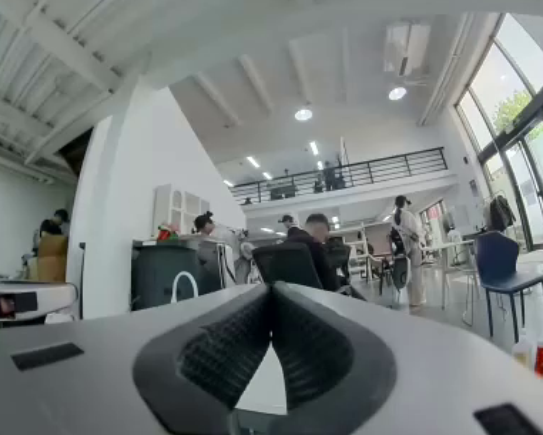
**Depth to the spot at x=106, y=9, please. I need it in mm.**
That's 959 millimeters.

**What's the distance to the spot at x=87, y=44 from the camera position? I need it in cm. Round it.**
123 centimeters or so.

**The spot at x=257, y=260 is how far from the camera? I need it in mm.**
The spot at x=257, y=260 sits about 1610 millimeters away.

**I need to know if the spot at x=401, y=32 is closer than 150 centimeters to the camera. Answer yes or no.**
No

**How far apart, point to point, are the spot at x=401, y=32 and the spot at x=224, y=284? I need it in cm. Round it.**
Approximately 639 centimeters.

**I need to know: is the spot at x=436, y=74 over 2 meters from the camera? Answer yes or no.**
Yes

